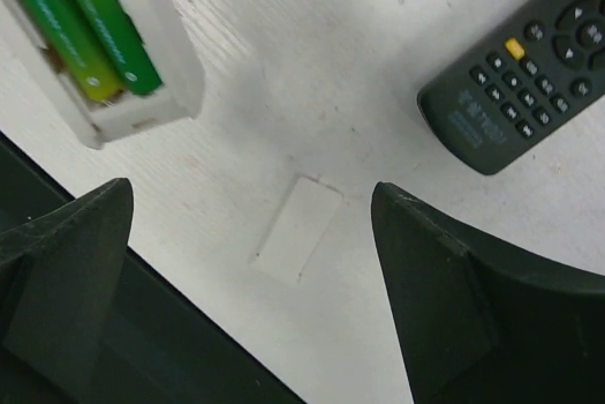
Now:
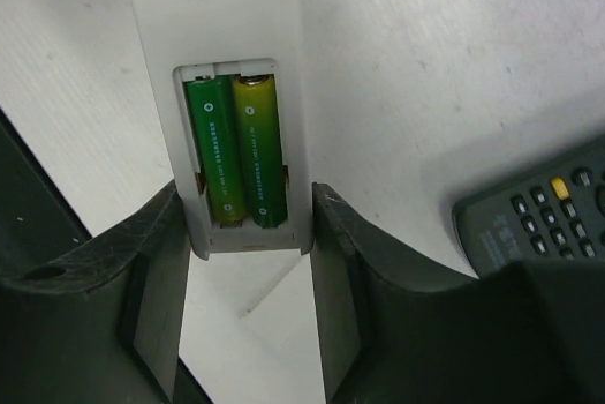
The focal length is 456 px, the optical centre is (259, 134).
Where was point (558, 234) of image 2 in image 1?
[526, 96]
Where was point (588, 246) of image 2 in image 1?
[559, 100]
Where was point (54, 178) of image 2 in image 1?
[48, 170]
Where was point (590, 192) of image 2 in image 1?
[547, 44]
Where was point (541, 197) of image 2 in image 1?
[497, 62]
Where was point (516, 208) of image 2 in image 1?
[477, 79]
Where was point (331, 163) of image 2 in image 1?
[295, 88]
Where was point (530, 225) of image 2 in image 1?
[495, 93]
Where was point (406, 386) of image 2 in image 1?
on the gripper
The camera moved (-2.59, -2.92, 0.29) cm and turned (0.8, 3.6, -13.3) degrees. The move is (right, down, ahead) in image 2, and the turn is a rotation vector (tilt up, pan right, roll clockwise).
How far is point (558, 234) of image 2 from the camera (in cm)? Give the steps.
Match in image 1: (526, 96)
Lens distortion: small
Corrected for the turn = (526, 96) rotated by (-0.8, -3.6, 13.3) degrees = (490, 161)
Shift in y = 161 − 234 = -73 px
Pixels from centre = 161 − 134 = 27 px
Depth = (focal length × move down − pixels from centre × move ahead) ÷ shift = (456 × (-2.92) − 27 × 0.29) ÷ (-73) = (-1331.52 − 7.83) ÷ (-73) = -1339.35 ÷ (-73) = 18.3 cm
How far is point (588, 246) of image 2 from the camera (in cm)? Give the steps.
Match in image 1: (559, 100)
Lens distortion: small
Corrected for the turn = (559, 100) rotated by (-0.8, -3.6, 13.3) degrees = (519, 172)
Shift in y = 172 − 246 = -74 px
Pixels from centre = 172 − 134 = 38 px
Depth = (focal length × move down − pixels from centre × move ahead) ÷ shift = (456 × (-2.92) − 38 × 0.29) ÷ (-74) = (-1331.52 − 11.02) ÷ (-74) = -1342.54 ÷ (-74) = 18.1 cm
